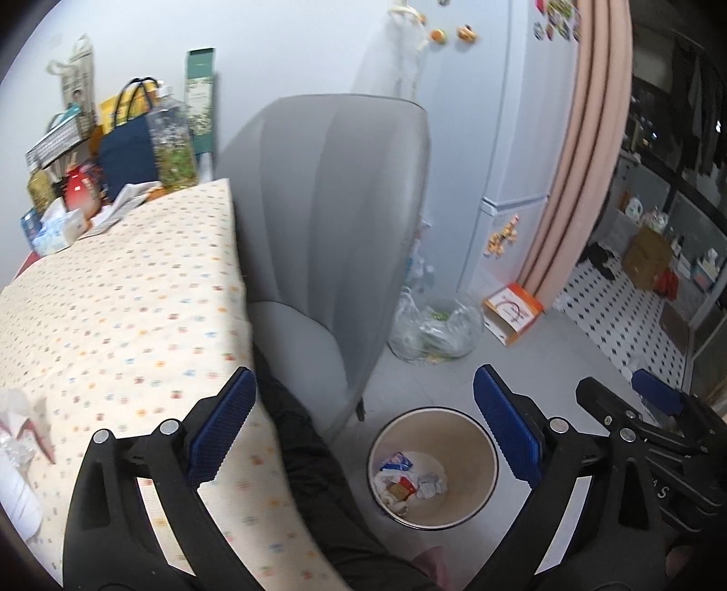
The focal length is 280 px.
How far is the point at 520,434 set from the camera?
6.7cm

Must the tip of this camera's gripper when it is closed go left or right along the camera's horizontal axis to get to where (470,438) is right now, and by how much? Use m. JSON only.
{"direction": "right", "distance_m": 0.218}

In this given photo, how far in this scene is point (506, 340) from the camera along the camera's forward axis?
1.099 m

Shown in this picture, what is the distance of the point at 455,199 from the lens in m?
0.913

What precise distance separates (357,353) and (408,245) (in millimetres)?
215

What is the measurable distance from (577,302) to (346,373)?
1550 millimetres

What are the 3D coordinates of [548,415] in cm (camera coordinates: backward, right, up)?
(-84.7, 73.5, -49.1)

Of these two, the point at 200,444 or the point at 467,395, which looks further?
the point at 467,395

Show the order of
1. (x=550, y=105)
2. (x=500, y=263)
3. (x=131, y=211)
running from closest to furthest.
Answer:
(x=131, y=211), (x=550, y=105), (x=500, y=263)

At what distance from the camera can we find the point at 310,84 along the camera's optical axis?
0.783m

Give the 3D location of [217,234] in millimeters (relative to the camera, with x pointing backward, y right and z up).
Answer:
(-340, -198, 77)

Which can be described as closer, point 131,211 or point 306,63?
point 131,211

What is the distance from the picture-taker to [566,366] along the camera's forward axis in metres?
1.008

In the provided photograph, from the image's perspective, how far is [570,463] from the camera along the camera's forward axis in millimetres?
46

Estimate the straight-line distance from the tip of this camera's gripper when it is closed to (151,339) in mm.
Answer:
208

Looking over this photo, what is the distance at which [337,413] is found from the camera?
1.521 ft

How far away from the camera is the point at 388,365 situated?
103.5 centimetres

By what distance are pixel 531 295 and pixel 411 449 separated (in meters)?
0.999

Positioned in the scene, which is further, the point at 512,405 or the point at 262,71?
the point at 262,71

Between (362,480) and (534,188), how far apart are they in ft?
3.790

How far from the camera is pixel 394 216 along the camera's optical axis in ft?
1.099

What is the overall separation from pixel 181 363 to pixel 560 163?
1295 mm

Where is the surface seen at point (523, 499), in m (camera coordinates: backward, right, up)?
(-0.622, 0.537, -0.697)

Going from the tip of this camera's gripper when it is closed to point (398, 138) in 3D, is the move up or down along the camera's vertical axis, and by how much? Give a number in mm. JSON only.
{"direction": "up", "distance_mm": 243}

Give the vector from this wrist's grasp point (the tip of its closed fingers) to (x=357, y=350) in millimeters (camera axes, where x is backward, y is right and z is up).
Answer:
(-335, -9, -66)

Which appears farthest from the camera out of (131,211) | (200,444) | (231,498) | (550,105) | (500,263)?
(500,263)

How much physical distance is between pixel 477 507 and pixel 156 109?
0.939m
